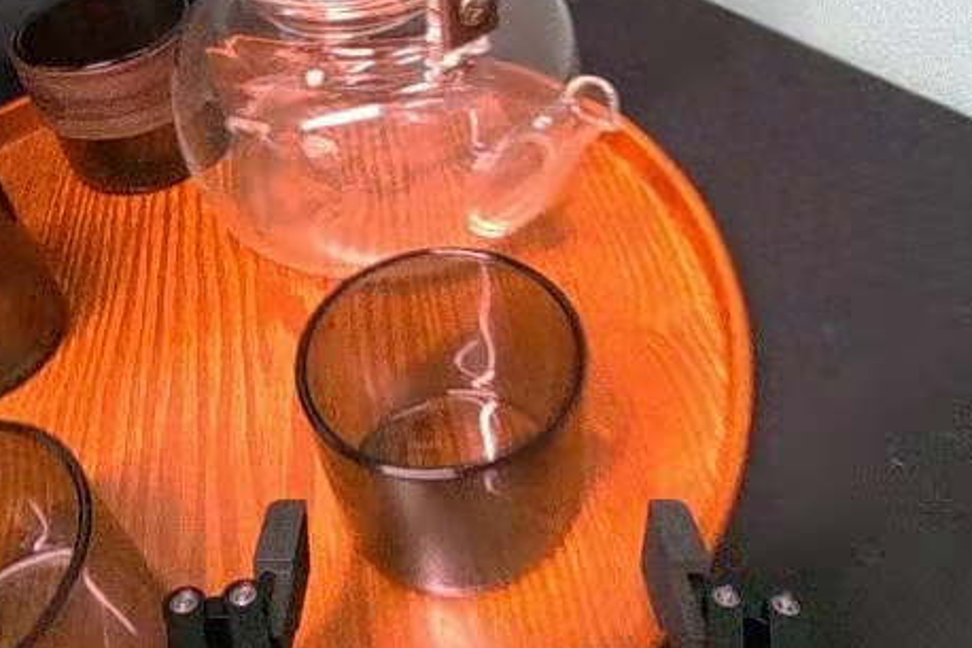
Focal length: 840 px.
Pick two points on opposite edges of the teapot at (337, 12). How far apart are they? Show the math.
Physical size: about 12.7 cm
Edges: (192, 12), (567, 12)
Size in the image = 567 - 192 = 375 px
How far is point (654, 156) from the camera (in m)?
0.305
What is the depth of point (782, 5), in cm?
39.4
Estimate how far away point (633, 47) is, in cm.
39.0
